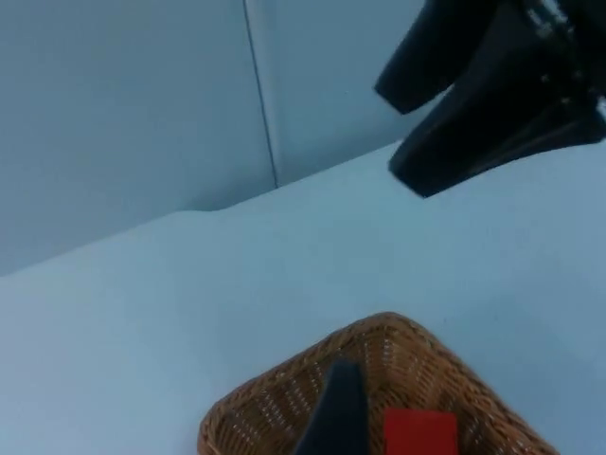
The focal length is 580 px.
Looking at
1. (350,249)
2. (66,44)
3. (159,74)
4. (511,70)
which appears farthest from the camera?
(350,249)

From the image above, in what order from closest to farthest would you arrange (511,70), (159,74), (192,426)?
(511,70)
(192,426)
(159,74)

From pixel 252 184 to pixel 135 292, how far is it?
0.207 m

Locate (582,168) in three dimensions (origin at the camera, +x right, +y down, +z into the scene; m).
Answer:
(0.328, -0.083, 0.697)

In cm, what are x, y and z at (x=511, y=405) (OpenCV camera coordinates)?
(16.6, 13.6, 47.6)

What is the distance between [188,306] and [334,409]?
20.12 inches

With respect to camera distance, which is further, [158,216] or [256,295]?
[158,216]

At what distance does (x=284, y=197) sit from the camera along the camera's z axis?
27.90 inches

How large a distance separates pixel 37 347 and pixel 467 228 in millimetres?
457

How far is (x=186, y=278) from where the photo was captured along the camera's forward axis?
621 millimetres

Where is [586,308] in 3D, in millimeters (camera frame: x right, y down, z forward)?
(258, 65, 541)

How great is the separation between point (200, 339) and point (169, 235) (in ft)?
0.548

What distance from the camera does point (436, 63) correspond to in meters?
0.267

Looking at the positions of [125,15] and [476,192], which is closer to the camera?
[125,15]

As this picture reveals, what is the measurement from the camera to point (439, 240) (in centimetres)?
62.8

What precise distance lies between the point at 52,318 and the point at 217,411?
26.2 cm

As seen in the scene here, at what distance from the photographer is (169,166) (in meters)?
0.659

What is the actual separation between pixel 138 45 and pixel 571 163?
20.06 inches

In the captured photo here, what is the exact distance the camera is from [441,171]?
0.220 meters

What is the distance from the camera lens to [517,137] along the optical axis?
20.5 cm

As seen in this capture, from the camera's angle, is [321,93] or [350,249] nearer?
[350,249]

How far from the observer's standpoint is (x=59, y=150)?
588mm

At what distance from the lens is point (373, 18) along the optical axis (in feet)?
2.200
